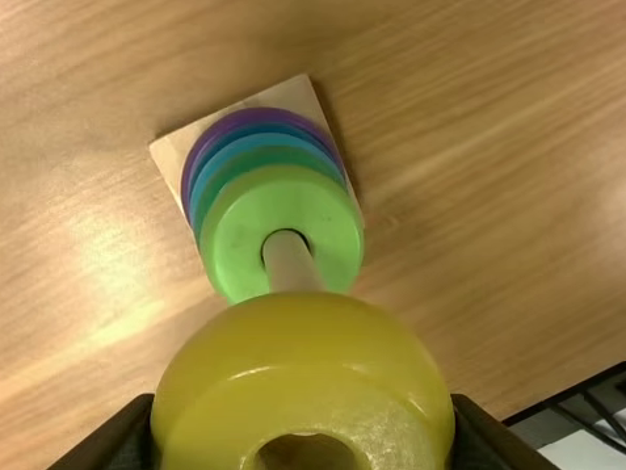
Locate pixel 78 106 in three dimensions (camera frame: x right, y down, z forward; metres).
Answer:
(-0.116, -0.063, 0.250)

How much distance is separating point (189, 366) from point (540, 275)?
0.293 metres

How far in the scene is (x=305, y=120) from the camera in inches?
9.28

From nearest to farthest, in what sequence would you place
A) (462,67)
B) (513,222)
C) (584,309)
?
1. (462,67)
2. (513,222)
3. (584,309)

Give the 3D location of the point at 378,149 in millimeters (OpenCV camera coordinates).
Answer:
(35, -46, 282)

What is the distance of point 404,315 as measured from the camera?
0.314m

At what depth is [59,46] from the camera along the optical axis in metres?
0.242

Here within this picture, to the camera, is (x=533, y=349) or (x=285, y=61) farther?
(x=533, y=349)

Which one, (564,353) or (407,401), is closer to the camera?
(407,401)

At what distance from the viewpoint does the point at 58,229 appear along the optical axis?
265mm

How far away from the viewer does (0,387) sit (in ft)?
0.932

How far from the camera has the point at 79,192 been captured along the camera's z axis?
0.262 m

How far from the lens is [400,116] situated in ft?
0.916

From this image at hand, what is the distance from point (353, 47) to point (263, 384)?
9.00 inches

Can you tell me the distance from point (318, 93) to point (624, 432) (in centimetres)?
30.9

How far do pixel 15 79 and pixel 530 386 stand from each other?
354 millimetres

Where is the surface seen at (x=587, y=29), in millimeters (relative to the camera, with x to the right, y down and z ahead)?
(148, -111, 283)

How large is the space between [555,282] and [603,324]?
51 mm

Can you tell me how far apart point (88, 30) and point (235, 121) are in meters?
0.090

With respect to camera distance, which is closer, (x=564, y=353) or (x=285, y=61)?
(x=285, y=61)

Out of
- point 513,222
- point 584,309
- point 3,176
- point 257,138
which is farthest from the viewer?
point 584,309

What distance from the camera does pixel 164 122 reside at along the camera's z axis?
0.852 feet

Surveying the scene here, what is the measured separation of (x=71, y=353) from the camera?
0.285 m
